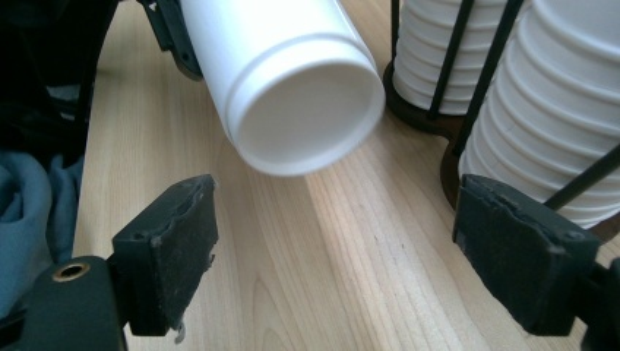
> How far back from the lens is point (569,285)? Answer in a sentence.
Along the camera's viewing axis, point (569,285) is 6.3 centimeters out.
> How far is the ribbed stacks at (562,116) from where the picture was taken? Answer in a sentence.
The camera depth at the ribbed stacks at (562,116) is 12.5 centimeters.
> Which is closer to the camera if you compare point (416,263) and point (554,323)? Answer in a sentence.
Of point (416,263) and point (554,323), the one in front from the camera's view is point (554,323).
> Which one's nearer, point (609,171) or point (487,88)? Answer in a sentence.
Of point (609,171) and point (487,88), the camera is closer to point (609,171).
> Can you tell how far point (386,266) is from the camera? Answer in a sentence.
Point (386,266) lies at roughly 19.6 centimeters from the camera.
